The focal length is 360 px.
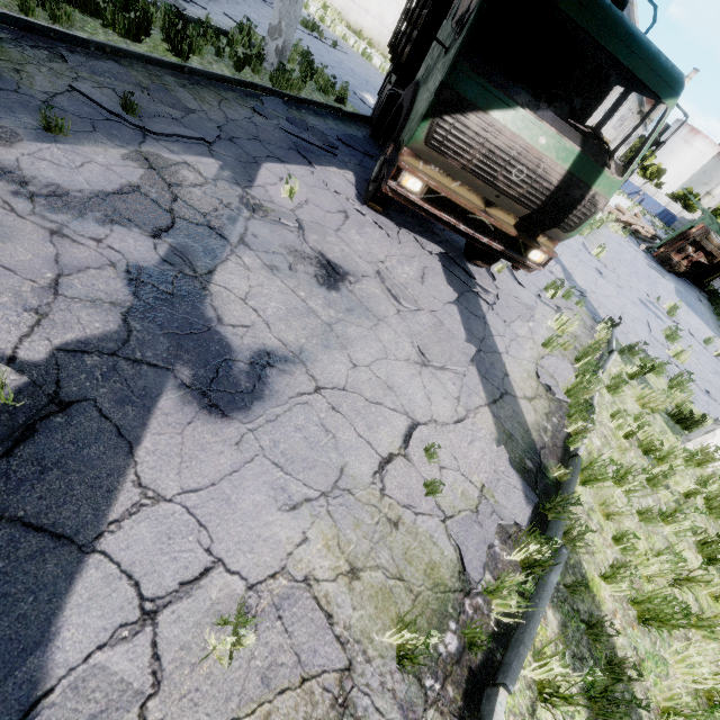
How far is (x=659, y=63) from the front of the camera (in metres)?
4.35

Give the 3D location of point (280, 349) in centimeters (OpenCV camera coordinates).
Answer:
(-77, -10, 350)

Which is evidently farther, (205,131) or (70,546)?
(205,131)

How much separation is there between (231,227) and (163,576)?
12.0 feet

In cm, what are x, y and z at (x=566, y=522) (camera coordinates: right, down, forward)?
(222, 175, 387)

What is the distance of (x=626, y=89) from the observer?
5.51 meters

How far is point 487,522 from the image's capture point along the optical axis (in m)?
3.32

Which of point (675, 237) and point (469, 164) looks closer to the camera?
point (469, 164)

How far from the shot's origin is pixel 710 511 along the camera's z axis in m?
5.48

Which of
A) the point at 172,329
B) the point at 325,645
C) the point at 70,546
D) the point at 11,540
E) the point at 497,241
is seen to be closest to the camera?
the point at 11,540

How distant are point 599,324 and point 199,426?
9.13 meters

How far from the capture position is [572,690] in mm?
2734

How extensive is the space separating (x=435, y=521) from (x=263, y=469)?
1546 millimetres

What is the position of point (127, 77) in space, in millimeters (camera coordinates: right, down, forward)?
(-3474, -4231, 5383)

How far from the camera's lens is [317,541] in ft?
8.32

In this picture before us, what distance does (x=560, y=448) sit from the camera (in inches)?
186

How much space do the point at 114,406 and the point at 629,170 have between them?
21.4 feet

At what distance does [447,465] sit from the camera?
3541 mm

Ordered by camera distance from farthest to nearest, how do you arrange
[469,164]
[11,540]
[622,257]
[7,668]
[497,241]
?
[622,257]
[497,241]
[469,164]
[11,540]
[7,668]

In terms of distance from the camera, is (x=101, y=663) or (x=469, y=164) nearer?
(x=101, y=663)

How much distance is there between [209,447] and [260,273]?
217cm

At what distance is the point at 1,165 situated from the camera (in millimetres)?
3291

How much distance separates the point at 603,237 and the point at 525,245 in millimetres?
17793
